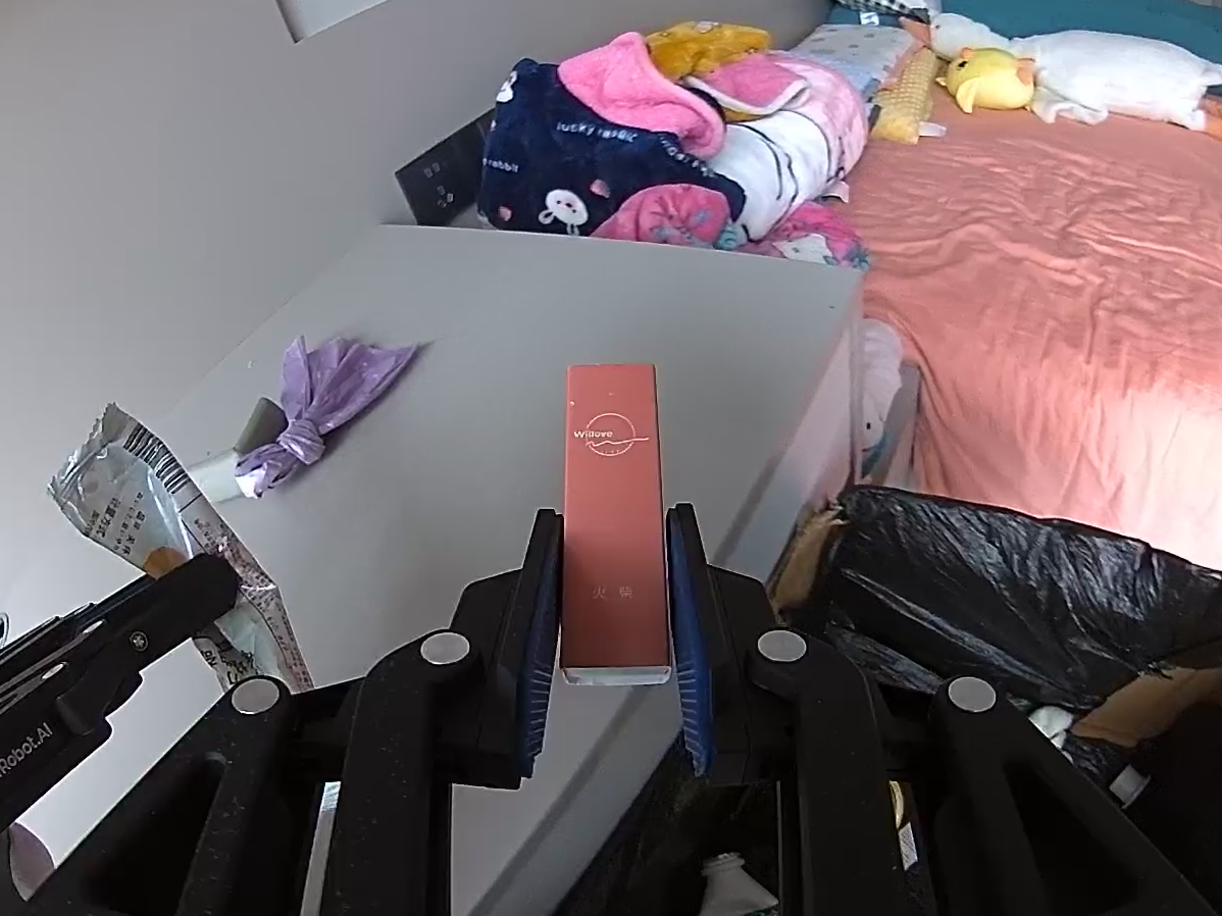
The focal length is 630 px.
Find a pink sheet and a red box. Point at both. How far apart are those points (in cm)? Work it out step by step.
Pink sheet: pixel (1105, 297), depth ≈ 63.3 cm
Red box: pixel (617, 623), depth ≈ 9.8 cm
Difference across the image ≈ 65.4 cm
Depth difference = 63.3 - 9.8 = 53.5 cm
Distance = √(difference across the image² + depth difference²) = √(65.4² + 53.5²) = 84.5 cm
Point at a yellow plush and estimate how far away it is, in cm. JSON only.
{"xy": [985, 80], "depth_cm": 103.4}
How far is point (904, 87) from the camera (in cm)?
111.6
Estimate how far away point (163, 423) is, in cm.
44.7
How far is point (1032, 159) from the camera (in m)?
0.899
